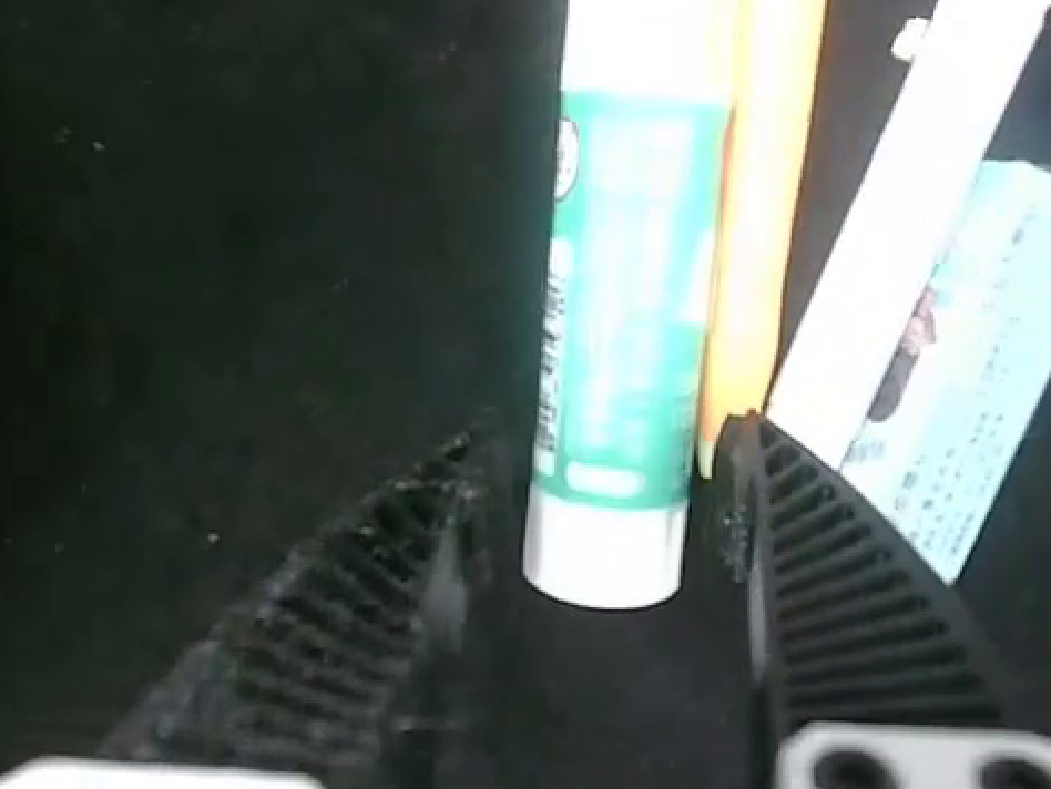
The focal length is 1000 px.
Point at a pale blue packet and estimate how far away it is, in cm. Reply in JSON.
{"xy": [990, 357], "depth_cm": 12.2}
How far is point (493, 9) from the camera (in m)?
0.126
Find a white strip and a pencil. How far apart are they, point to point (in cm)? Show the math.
White strip: pixel (967, 89), depth ≈ 12.0 cm
Pencil: pixel (781, 67), depth ≈ 12.2 cm
Difference across the image ≈ 2.2 cm
Depth difference = 12.2 - 12.0 = 0.2 cm
Straight-line distance = sqrt(difference across the image^2 + depth difference^2) = sqrt(2.2^2 + 0.2^2) = 2.2 cm
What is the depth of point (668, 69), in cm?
11.5
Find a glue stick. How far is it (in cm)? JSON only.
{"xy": [628, 249], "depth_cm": 11.9}
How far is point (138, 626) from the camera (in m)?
0.140
